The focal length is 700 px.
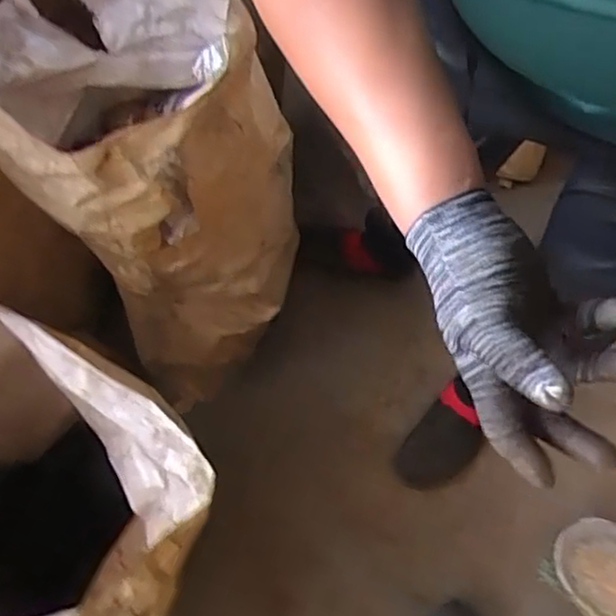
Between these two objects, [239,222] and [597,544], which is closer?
[239,222]

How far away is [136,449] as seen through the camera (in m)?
0.772

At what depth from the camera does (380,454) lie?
122.5cm

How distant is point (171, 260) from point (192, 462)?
34.4 cm

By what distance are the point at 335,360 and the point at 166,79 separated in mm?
549

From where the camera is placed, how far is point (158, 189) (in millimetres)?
808

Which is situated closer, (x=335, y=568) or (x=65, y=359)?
(x=65, y=359)

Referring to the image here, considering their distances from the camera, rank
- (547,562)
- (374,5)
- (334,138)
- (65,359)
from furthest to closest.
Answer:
(334,138), (547,562), (65,359), (374,5)

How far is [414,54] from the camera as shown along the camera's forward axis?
445mm

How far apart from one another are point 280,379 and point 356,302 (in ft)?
0.750

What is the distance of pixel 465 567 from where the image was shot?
1.163 meters

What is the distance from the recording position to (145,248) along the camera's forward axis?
2.950 feet

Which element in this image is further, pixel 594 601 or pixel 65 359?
pixel 594 601

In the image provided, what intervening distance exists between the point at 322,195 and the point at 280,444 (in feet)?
1.599

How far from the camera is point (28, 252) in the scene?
1072 mm

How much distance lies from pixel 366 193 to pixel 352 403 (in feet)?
1.431

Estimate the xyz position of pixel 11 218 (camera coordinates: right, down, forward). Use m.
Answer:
(-0.447, -0.135, 1.055)

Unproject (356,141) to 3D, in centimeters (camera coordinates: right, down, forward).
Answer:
(3.3, -11.3, 47.5)

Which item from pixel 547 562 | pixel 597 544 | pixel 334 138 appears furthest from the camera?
pixel 334 138

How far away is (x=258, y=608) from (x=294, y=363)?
15.55 inches

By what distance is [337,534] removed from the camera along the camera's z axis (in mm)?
1150

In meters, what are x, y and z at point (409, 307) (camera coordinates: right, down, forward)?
(0.197, -0.002, 1.353)

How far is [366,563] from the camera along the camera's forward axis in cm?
114.6
